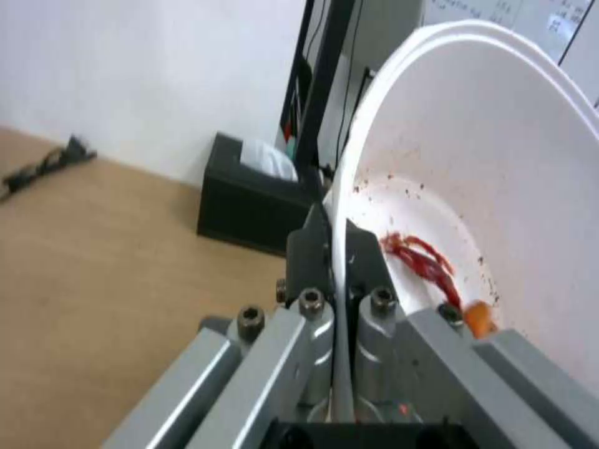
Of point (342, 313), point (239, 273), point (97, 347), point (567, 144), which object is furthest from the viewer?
point (239, 273)

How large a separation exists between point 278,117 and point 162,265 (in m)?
0.276

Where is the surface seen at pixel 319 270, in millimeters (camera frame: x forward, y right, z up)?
(110, 8, -13)

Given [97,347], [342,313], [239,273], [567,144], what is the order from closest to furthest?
[342,313] < [567,144] < [97,347] < [239,273]

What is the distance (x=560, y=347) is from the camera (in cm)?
20.0

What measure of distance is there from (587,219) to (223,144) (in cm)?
48.7

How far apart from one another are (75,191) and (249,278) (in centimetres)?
30.0

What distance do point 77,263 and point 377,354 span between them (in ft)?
1.422

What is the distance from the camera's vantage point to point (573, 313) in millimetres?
198

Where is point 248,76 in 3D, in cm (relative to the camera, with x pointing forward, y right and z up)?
(52.1, -8.6, 19.2)

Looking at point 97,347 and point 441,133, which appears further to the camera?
point 97,347

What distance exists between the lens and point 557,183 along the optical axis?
0.664 ft

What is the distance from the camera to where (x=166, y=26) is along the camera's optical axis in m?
0.479

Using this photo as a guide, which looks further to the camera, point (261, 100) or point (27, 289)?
point (261, 100)

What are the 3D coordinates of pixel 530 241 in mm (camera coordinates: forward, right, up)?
(214, 166, -9)

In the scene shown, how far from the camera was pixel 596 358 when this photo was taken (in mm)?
186

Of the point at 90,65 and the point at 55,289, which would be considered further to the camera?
the point at 90,65

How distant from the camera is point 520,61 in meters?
0.181

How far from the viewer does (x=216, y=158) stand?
1.638ft

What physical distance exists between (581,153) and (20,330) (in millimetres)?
503

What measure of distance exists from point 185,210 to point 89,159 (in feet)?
0.604

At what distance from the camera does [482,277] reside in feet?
0.735

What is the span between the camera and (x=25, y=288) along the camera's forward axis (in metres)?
0.348
